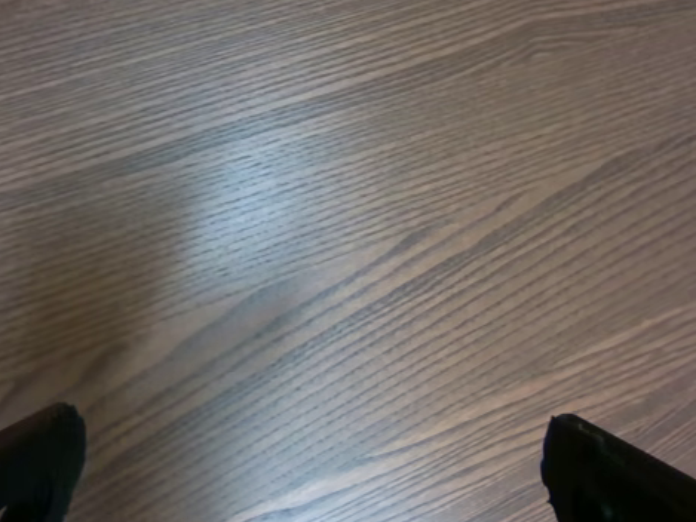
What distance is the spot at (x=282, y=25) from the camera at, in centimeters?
26.9 cm.
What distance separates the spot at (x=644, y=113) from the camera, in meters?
0.349 m.
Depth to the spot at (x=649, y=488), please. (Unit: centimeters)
7.0 cm.
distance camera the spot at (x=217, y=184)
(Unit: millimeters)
262 mm.
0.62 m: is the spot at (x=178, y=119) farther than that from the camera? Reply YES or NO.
NO.
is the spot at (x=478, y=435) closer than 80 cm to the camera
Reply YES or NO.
YES.
